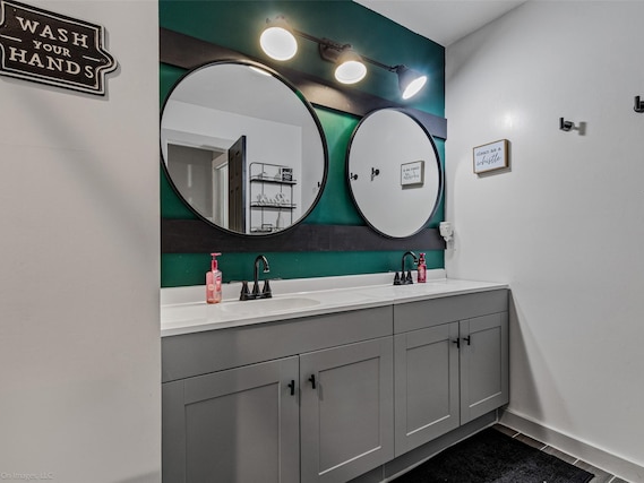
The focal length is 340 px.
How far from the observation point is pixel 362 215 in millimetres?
2235

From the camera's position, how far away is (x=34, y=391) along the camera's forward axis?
0.75m

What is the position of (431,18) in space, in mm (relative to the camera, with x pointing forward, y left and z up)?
(2338, -766, 1547)

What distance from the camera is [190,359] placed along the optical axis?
119cm

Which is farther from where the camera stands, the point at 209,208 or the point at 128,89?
the point at 209,208

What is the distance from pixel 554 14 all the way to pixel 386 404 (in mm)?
2420

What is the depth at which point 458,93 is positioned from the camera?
255cm

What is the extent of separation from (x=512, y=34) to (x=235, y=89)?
184 cm

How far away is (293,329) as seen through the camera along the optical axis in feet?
4.58

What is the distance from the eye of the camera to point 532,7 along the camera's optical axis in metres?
2.09

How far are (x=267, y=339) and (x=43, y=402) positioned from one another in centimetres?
69

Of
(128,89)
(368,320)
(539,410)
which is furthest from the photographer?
(539,410)

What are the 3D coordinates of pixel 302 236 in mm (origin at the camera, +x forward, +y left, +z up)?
(2012, 108, 26)

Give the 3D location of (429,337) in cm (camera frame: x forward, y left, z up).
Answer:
(181, -58, -52)

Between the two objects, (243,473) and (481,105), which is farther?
(481,105)

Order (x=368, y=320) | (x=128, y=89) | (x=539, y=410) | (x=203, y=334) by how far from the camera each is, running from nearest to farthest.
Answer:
(x=128, y=89)
(x=203, y=334)
(x=368, y=320)
(x=539, y=410)

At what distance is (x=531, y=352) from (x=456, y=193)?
1.20m

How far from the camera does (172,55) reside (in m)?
1.66

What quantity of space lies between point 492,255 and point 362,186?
102 centimetres

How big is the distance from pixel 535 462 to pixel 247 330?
1749 millimetres

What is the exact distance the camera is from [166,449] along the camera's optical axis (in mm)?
1138

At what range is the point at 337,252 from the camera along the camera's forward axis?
2.17m
